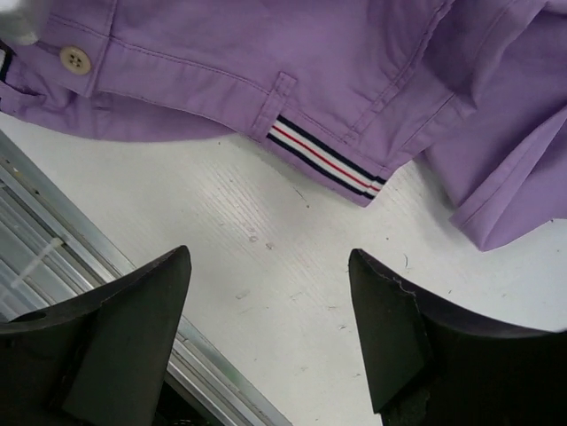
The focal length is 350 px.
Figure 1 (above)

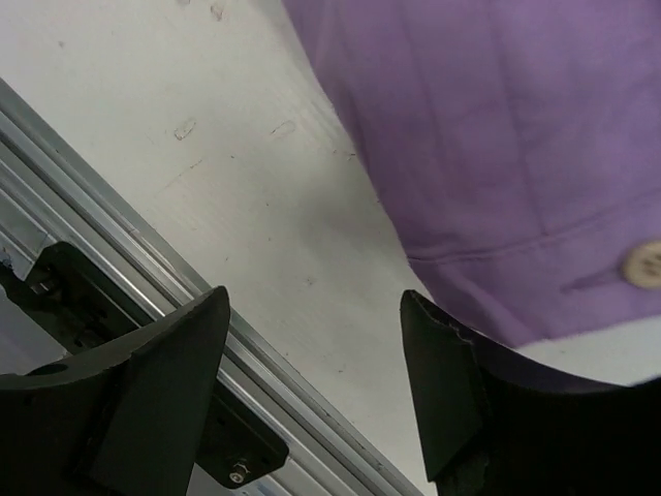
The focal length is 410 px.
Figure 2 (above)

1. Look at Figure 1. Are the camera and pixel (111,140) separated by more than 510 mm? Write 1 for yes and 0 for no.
0
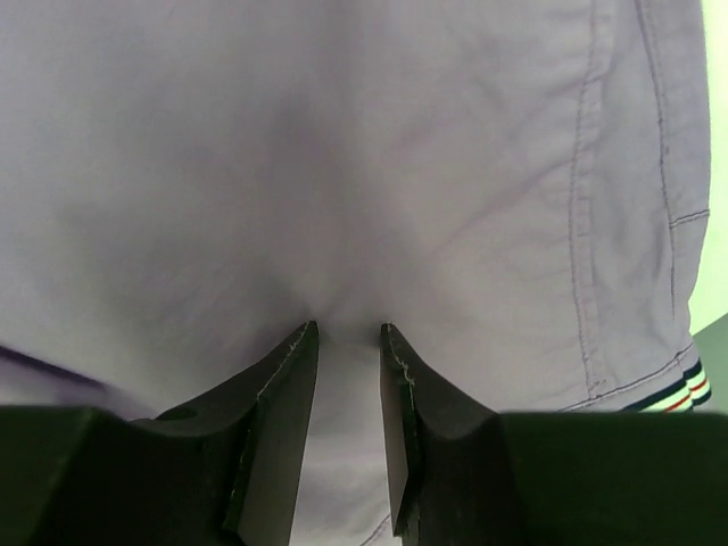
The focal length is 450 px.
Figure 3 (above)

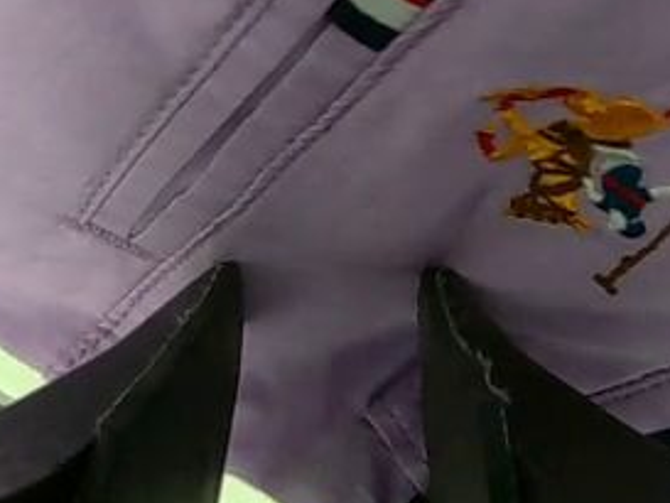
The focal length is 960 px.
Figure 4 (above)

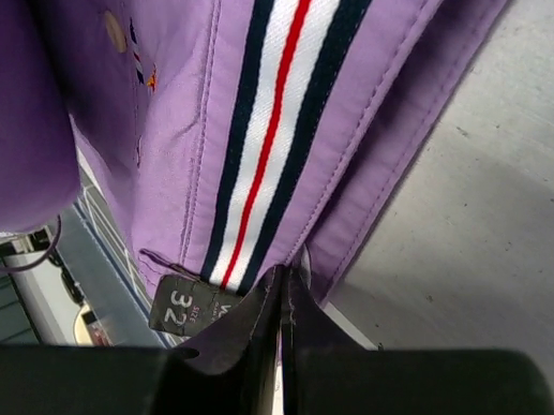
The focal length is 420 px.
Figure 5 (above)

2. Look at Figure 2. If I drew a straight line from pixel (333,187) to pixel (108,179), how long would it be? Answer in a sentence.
The direct distance between pixel (333,187) and pixel (108,179) works out to 120 mm.
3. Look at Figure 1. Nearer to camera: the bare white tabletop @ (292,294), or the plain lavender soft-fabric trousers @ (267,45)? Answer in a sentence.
Of the bare white tabletop @ (292,294) and the plain lavender soft-fabric trousers @ (267,45), the shallower in depth is the plain lavender soft-fabric trousers.
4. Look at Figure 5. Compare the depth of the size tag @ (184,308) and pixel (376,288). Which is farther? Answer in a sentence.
Given the size tag @ (184,308) and pixel (376,288), the farther one from the lens is the size tag @ (184,308).
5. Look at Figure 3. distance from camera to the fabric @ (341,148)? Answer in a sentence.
The camera sees the fabric @ (341,148) at a depth of 125 mm.
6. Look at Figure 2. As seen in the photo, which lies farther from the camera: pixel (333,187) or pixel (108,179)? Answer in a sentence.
Of pixel (333,187) and pixel (108,179), the camera is farther from pixel (108,179).
